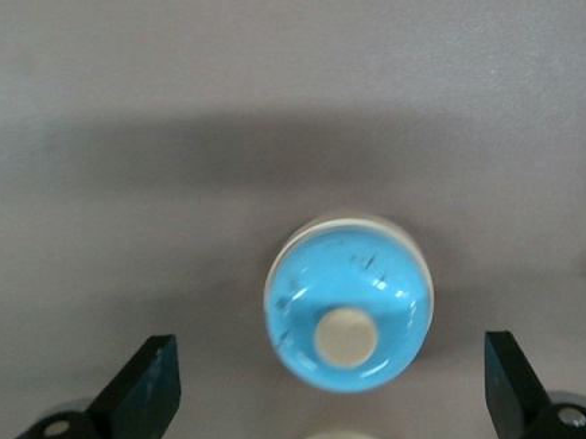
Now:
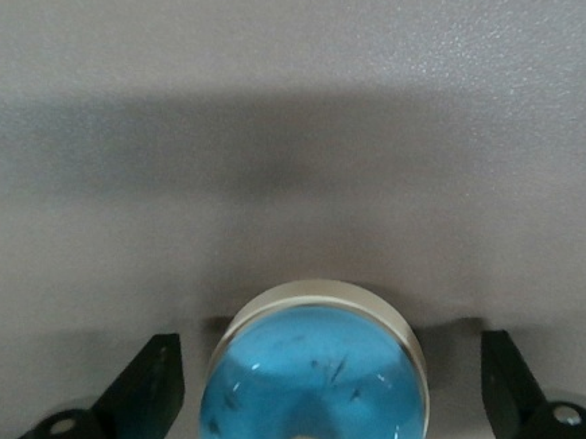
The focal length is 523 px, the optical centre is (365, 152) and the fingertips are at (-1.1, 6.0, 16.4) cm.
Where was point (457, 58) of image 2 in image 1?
[452, 46]
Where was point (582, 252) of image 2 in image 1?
[545, 195]
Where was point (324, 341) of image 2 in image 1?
[359, 246]
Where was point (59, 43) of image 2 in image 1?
[160, 39]
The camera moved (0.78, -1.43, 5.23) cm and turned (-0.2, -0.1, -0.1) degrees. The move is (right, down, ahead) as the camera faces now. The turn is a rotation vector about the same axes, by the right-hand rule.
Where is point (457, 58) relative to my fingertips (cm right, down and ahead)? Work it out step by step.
Same point in image 1: (452, 46)
Lens distortion: small, but the shift is too small to rely on once the turn is undone
Estimated depth ≈ 14.4 cm
Right of the camera = (x − centre x) × depth / focal length = (457 − 365) × 14.4 / 523 = 2.5 cm
Down from the camera = (y − centre y) × depth / focal length = (58 − 152) × 14.4 / 523 = -2.6 cm
From the fingertips = (right, down, depth) − fingertips = (2.5, -2.6, 14.4) − (-1.1, 6.0, 16.4) = (3.6, -8.6, -2.0) cm
If I closed now, would that point be between the fingertips? no
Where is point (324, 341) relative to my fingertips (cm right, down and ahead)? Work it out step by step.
Same point in image 1: (359, 246)
Lens distortion: small
Corrected for the turn = (359, 246) rotated by (0.2, 0.1, 0.1) degrees = (360, 244)
Shift in y = 244 − 341 = -97 px
Pixels from centre = 244 − 152 = 92 px
Depth = (focal length × move down − pixels from centre × move ahead) / shift = (523 × (-1.43) − 92 × 5.23) / (-97) = (-747.89 − 481.16) / (-97) = -1229.05 / (-97) = 12.7 cm
Right of the camera = (x − centre x) × depth / focal length = (324 − 365) × 12.7 / 523 = -1.0 cm
Down from the camera = (y − centre y) × depth / focal length = (341 − 152) × 12.7 / 523 = 4.6 cm
From the fingertips = (right, down, depth) − fingertips = (-1.0, 4.6, 12.7) − (-1.1, 6.0, 16.4) = (0.1, -1.4, -3.7) cm
If I closed now, would that point be between the fingertips? maybe
